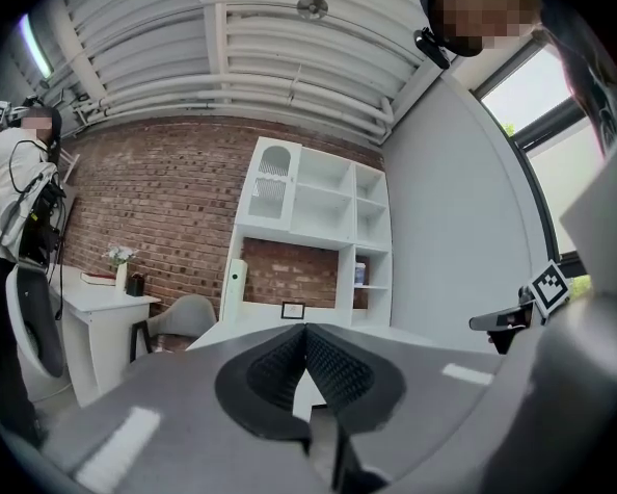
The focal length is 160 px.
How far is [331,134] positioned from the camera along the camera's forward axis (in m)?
1.545

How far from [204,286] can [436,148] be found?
2.136 m

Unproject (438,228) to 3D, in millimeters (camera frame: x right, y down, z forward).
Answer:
(989, -143, 989)

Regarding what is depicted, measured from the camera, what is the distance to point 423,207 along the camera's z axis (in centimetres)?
114.3

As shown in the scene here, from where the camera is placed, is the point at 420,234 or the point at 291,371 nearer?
the point at 291,371

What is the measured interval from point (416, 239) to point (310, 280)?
0.955 m

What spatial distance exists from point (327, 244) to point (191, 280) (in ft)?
3.205

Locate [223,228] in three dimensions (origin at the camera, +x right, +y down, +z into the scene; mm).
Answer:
(-617, -138, 1058)

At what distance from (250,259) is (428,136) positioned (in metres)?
1.875

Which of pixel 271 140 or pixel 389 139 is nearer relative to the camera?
pixel 271 140

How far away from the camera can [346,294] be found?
0.935 meters

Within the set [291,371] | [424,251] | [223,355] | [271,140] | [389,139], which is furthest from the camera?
[389,139]

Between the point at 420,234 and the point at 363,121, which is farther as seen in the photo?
the point at 363,121

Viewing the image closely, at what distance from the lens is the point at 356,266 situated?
1030mm

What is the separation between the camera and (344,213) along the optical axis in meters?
1.113

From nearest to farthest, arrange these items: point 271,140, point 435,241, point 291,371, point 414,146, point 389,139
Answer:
point 291,371
point 271,140
point 435,241
point 414,146
point 389,139

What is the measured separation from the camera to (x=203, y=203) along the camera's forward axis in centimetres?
104.7

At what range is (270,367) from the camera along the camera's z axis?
0.223 feet

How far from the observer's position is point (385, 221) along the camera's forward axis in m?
1.085

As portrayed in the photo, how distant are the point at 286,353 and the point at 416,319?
139.7 centimetres

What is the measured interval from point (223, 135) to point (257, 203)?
103.7 centimetres

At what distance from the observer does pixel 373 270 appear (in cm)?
113.3

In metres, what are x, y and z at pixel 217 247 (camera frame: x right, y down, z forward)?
(-0.646, -0.001, 1.022)
